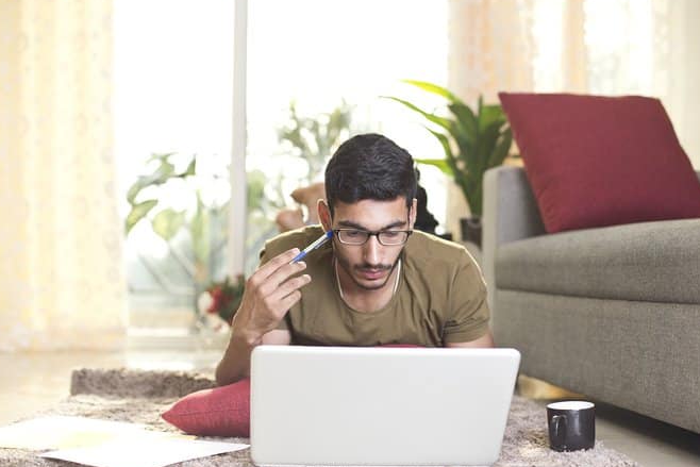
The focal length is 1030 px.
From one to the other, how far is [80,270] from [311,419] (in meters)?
3.26

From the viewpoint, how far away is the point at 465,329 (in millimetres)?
2207

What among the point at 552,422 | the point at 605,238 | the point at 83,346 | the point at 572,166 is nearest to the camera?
the point at 552,422

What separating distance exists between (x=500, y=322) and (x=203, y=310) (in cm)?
172

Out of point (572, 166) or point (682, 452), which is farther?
point (572, 166)

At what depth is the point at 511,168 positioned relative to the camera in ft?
10.9

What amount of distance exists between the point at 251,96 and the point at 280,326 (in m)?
2.98

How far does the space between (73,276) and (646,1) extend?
288cm

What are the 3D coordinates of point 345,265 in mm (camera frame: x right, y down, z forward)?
(-10, 64, 2048)

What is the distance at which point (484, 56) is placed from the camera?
483cm

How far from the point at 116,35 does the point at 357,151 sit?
310 cm

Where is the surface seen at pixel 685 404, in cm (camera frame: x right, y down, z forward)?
(66, 34, 203)

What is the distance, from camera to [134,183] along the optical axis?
4.95 meters

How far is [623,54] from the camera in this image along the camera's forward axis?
4.69m

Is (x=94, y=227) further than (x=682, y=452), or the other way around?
(x=94, y=227)

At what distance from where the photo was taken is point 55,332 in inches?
186

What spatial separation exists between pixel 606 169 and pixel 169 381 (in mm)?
1406

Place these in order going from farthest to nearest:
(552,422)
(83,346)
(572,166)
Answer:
(83,346), (572,166), (552,422)

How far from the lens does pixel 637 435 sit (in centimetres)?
243

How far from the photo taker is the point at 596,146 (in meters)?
3.06

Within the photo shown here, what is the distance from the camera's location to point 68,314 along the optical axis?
15.5ft

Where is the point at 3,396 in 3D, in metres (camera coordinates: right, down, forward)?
(-1.02, 0.48, 3.02)

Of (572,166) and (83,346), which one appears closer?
(572,166)
